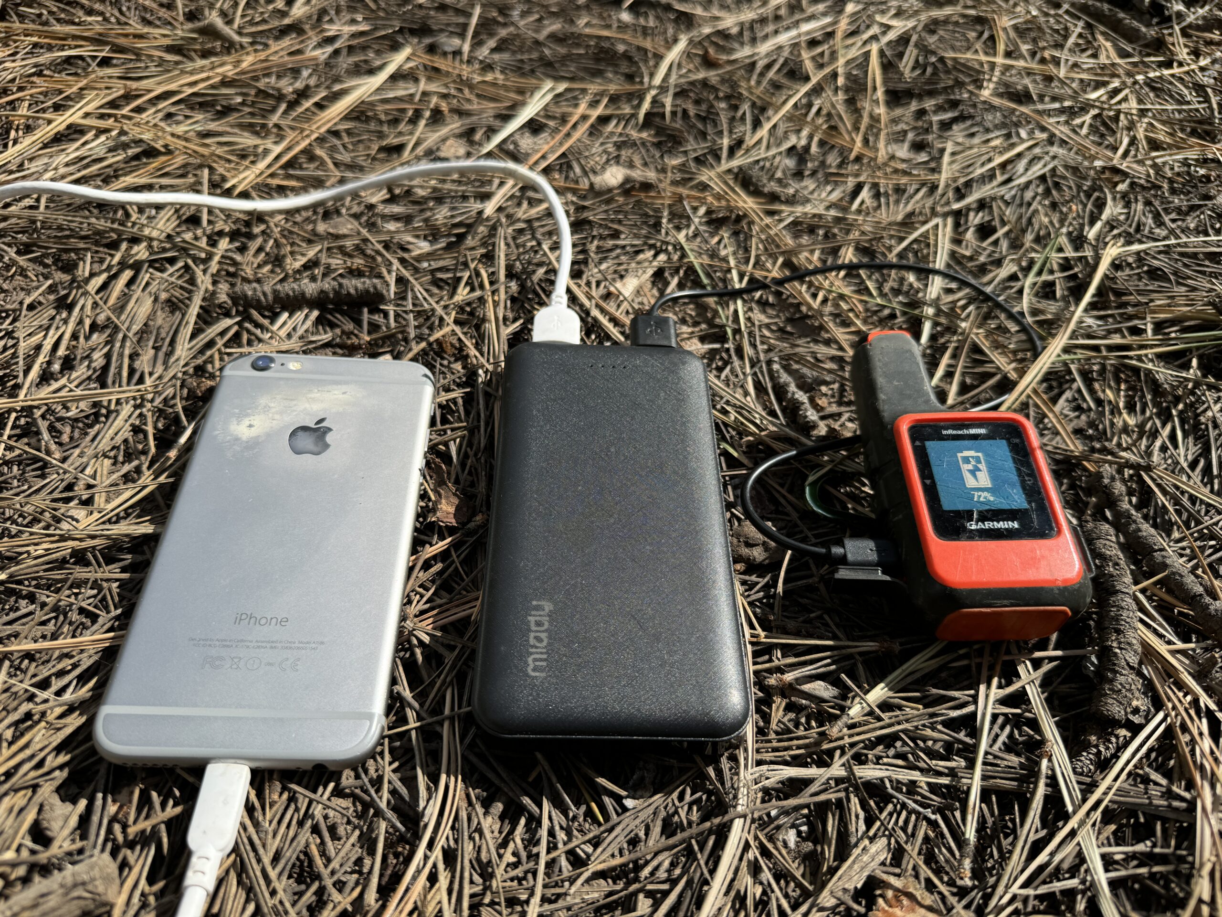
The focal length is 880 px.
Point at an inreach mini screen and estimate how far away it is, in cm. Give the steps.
Position in the image: (980, 482)
Opposite edges: (912, 426), (1051, 537)
Size in the image = √((1051 − 912)² + (537 − 426)²) = 178 px
Physical size ≈ 5.0 cm
Distance from the camera = focal length × physical size / size in the image = 880 × 5.0 / 178 = 24.7 cm
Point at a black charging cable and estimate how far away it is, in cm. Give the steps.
Position in the image: (666, 335)
Opposite edges: (633, 343), (1040, 350)
Size in the image = √((1040 − 633)² + (350 − 343)²) = 407 px
Physical size ≈ 13.2 cm
Distance from the camera = focal length × physical size / size in the image = 880 × 13.2 / 407 = 28.5 cm
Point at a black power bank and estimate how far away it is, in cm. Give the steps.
Position in the image: (609, 555)
Opposite edges: (594, 346), (616, 735)
Size in the image = √((616 − 594)² + (735 − 346)²) = 390 px
Physical size ≈ 10.2 cm
Distance from the camera = focal length × physical size / size in the image = 880 × 10.2 / 390 = 23.0 cm
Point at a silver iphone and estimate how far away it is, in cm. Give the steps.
Position in the image: (276, 570)
Opposite edges: (203, 761), (361, 361)
Size in the image = √((361 − 203)² + (761 − 361)²) = 430 px
Physical size ≈ 11.3 cm
Distance from the camera = focal length × physical size / size in the image = 880 × 11.3 / 430 = 23.1 cm
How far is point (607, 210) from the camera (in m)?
0.333
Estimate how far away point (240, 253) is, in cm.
31.2
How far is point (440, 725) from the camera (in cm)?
22.7
